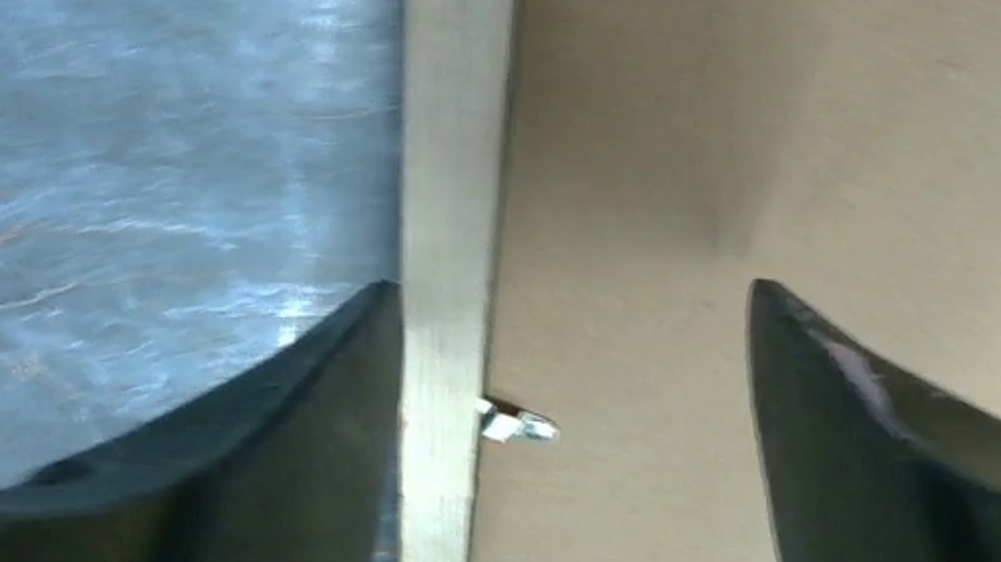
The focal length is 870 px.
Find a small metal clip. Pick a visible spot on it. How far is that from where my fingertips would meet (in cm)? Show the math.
Where the fingertips would meet: at (576, 300), depth ≈ 14.9 cm
Small metal clip: at (506, 420), depth ≈ 19.2 cm
Ahead = object depth - fingertip depth = 19.2 - 14.9 = 4.3 cm
Right of the fingertips ≈ -1.6 cm
Down from the fingertips ≈ 3.2 cm
Distance = √(ahead² + right² + down²) = √(4.3² + (-1.6)² + 3.2²) = 5.6 cm
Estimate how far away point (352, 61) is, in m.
0.15
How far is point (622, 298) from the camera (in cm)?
17.4
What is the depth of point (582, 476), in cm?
20.5
